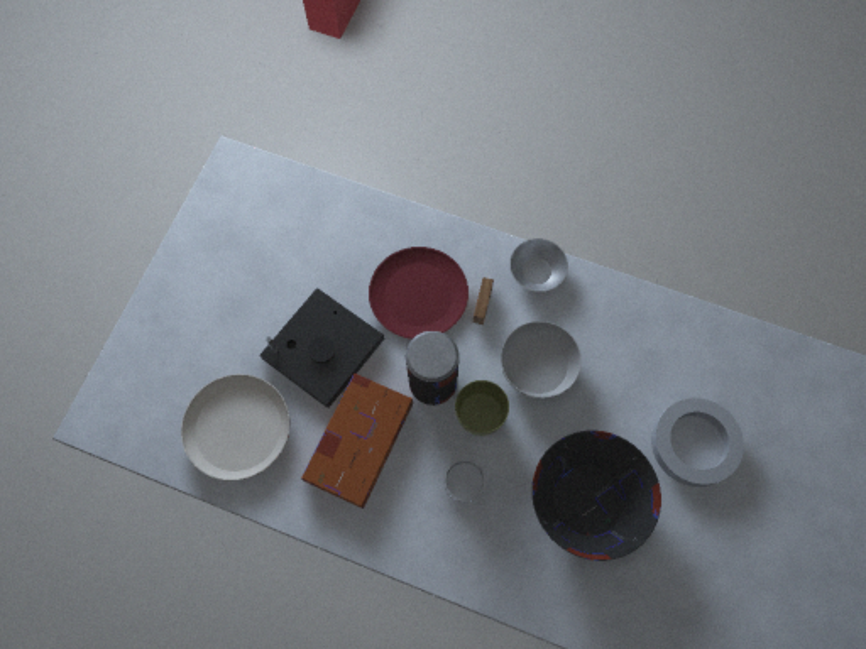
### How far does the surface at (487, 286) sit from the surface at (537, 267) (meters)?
0.086 m

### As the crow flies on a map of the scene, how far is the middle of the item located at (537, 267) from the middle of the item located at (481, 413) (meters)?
0.227 m

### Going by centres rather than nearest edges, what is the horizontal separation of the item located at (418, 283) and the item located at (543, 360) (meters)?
0.196 m

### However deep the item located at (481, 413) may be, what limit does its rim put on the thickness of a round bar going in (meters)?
0.067 m

